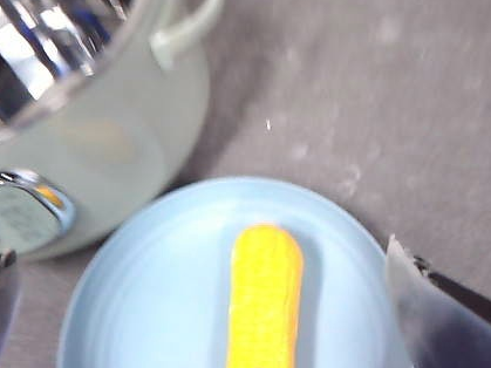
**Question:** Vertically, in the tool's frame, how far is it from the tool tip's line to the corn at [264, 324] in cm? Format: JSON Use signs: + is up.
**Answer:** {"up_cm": -10.7}

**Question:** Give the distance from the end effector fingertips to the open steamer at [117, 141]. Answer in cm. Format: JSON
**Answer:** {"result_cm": 18.6}

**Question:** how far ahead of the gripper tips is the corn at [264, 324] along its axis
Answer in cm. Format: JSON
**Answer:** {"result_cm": 11.2}

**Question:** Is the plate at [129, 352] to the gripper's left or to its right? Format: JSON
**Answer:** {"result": "left"}

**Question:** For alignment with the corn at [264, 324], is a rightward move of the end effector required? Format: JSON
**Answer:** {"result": true}

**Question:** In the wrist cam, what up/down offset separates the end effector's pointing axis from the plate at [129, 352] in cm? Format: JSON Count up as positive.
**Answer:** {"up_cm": -15.2}

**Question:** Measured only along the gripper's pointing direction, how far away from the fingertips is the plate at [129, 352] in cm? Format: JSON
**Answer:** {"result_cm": 14.4}

